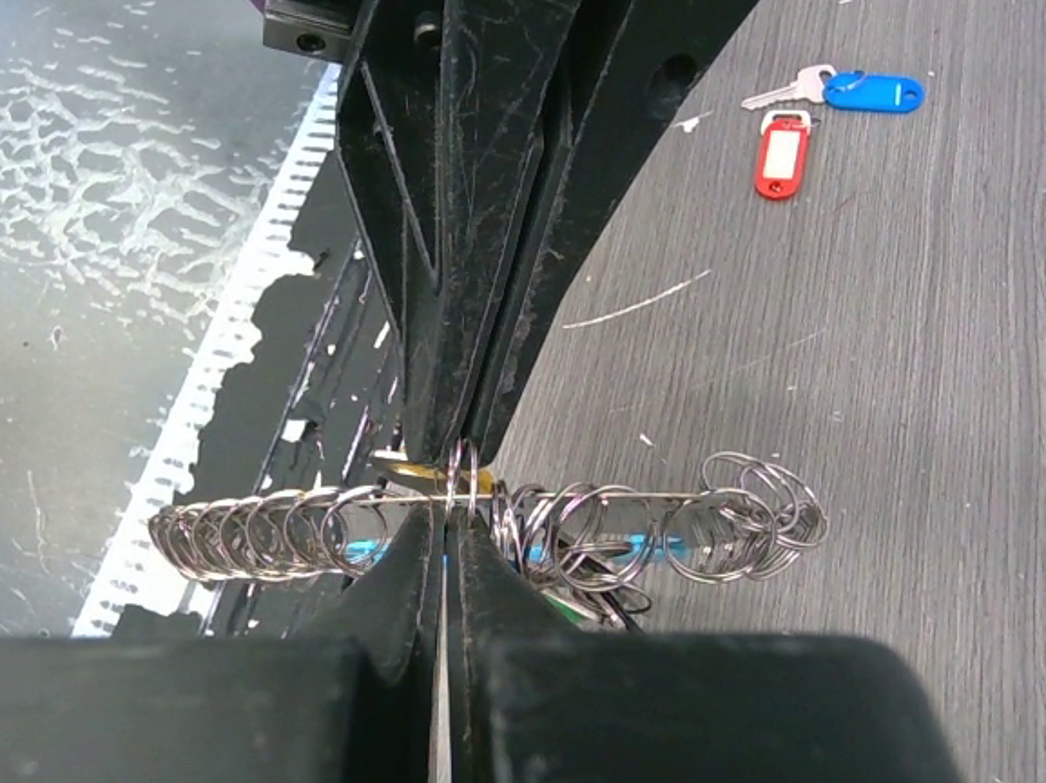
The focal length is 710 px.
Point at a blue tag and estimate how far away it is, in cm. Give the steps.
Pixel: (851, 91)
Edges: (825, 88), (923, 96)
Size in pixels = sqrt((923 - 825)^2 + (96 - 88)^2) = 98 px
Physical size: about 4.9 cm
Distance from the camera = focal length * physical size / size in pixels = 710 * 4.9 / 98 = 35.5 cm
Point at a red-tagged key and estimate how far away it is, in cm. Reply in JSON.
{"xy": [785, 129], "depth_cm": 37.7}
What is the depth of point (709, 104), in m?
0.398
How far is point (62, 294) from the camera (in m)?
0.427
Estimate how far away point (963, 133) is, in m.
0.363
